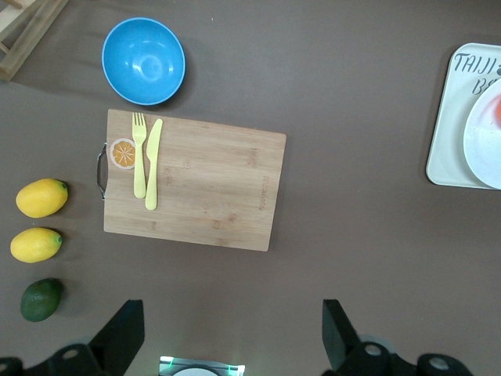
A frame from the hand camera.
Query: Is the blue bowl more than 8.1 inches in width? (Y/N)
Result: N
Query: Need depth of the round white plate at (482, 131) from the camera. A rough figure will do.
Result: 23 inches
